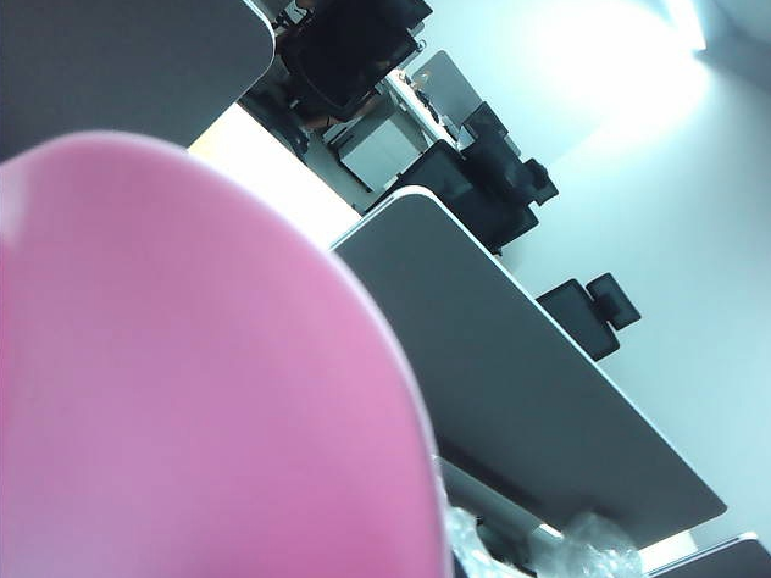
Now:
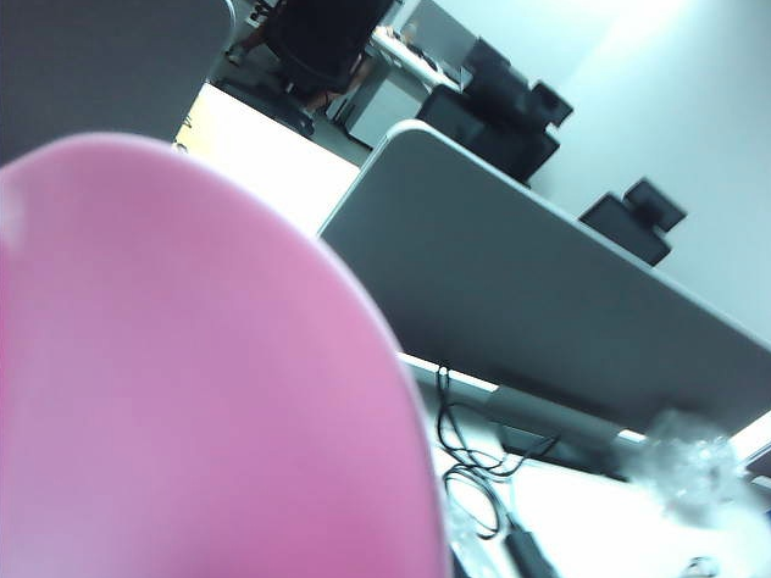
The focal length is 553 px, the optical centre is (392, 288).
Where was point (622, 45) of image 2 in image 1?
[613, 146]
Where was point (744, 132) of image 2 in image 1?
[706, 255]
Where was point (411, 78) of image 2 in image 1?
[412, 123]
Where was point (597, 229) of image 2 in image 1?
[554, 312]
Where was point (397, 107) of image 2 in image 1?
[392, 147]
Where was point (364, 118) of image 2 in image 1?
[358, 150]
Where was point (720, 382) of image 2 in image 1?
[642, 496]
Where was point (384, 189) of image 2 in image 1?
[376, 245]
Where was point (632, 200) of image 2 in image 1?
[593, 291]
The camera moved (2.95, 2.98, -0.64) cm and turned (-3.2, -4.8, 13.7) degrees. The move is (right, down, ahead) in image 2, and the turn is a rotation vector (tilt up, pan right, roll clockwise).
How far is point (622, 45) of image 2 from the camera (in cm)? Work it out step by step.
Same point in image 1: (613, 146)
Lens distortion: small
With the camera's turn undone = (613, 146) rotated by (3.2, 4.8, -13.7) degrees = (626, 50)
Disparity in y = 50 - 45 = 5 px, too small to triangulate
Estimated depth: about 357.5 cm
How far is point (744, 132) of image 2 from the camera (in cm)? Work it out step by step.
Same point in image 1: (706, 255)
Lens distortion: small
With the camera's turn undone = (706, 255) rotated by (3.2, 4.8, -13.7) degrees = (751, 138)
Disparity in x = 751 - 744 = 7 px, too small to triangulate
Estimated depth: about 277.7 cm
